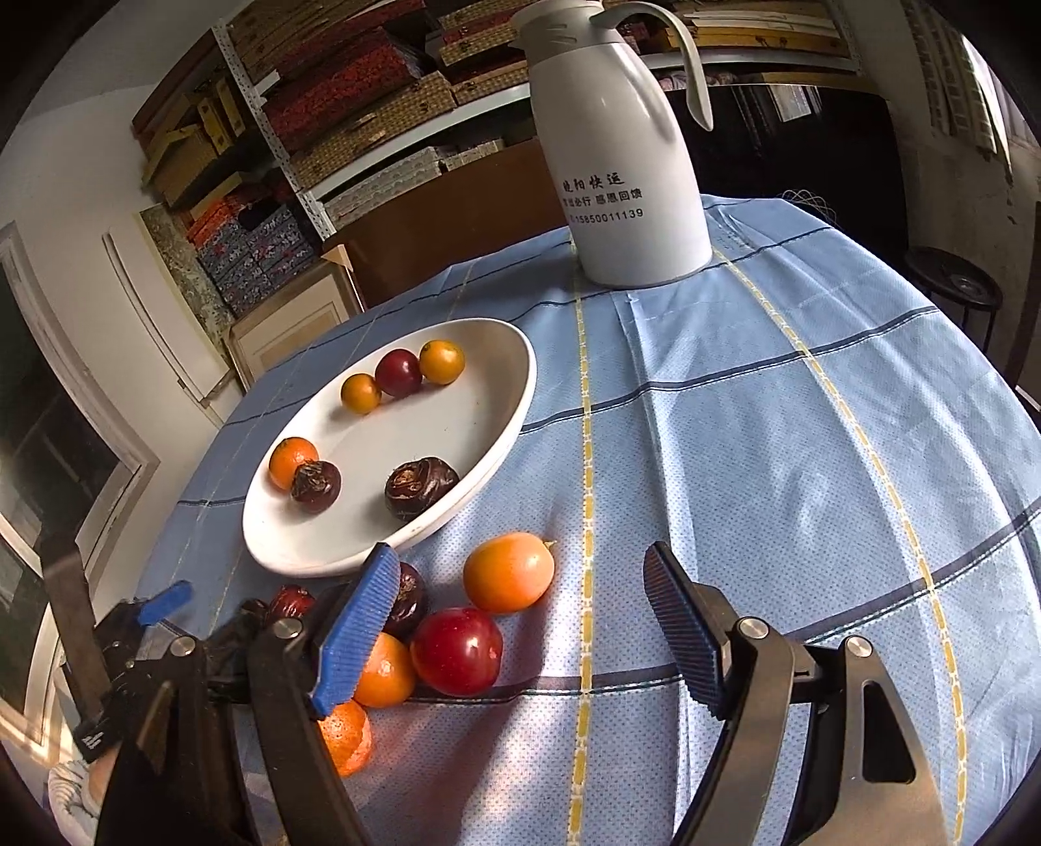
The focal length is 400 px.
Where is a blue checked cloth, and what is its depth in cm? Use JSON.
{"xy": [793, 421], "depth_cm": 18.1}
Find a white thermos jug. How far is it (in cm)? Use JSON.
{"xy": [605, 122], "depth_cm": 24.4}
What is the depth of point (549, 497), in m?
0.213
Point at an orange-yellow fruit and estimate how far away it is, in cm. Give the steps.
Location: (507, 571)
Opposite edges: (464, 588), (552, 558)
Apparent size = √((552 - 464)² + (588 - 558)²) = 93 px
Actual size ≈ 4.0 cm
Depth = focal length · actual size / apparent size = 400 · 4.0 / 93 = 17.2 cm
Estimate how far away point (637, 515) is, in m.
0.185
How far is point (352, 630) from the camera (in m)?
0.078
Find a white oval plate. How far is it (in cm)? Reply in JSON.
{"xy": [468, 421], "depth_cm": 27.8}
